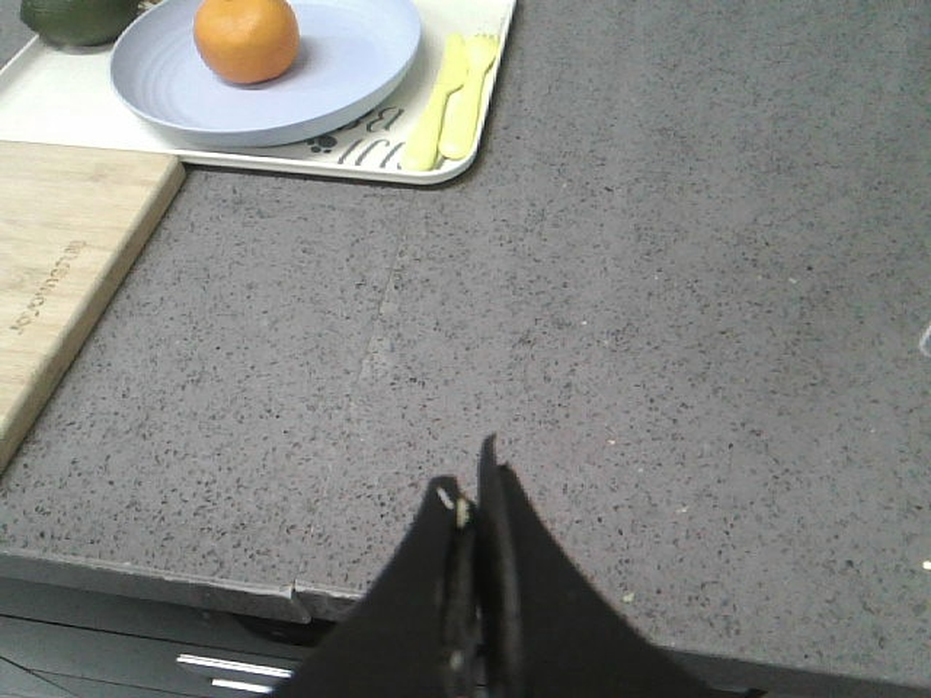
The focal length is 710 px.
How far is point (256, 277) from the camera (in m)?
0.423
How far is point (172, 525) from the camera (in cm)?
32.9
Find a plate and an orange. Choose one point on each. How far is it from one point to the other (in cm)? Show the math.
Plate: at (357, 42), depth ≈ 57.4 cm
Orange: at (248, 39), depth ≈ 49.1 cm
Difference across the image ≈ 7.0 cm
Depth difference = 57.4 - 49.1 = 8.3 cm
Total distance = √(difference across the image² + depth difference²) = √(7.0² + 8.3²) = 10.9 cm
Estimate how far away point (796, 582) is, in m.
0.300
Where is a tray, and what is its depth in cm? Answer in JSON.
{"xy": [60, 101], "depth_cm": 54.0}
